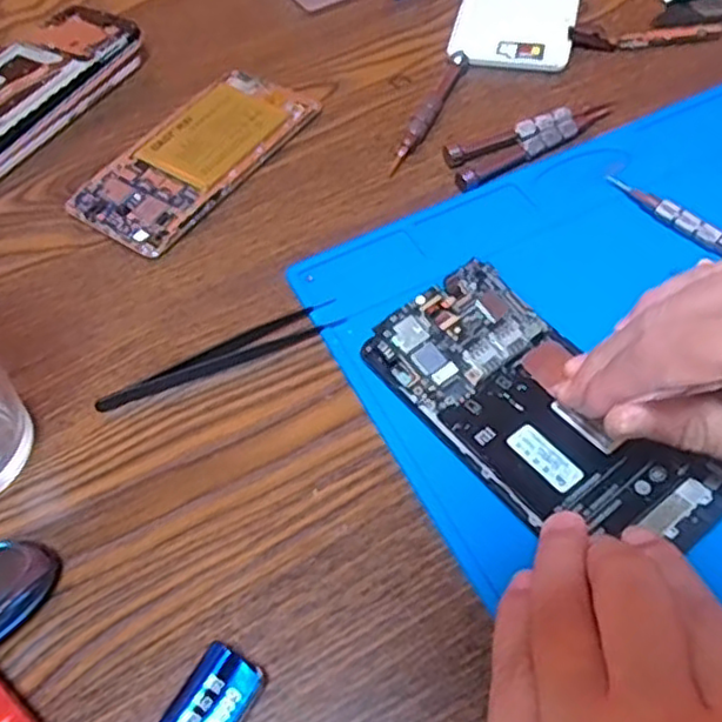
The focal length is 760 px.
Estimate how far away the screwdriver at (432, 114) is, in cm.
42.8
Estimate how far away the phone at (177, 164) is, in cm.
42.2
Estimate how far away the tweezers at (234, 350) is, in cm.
34.4
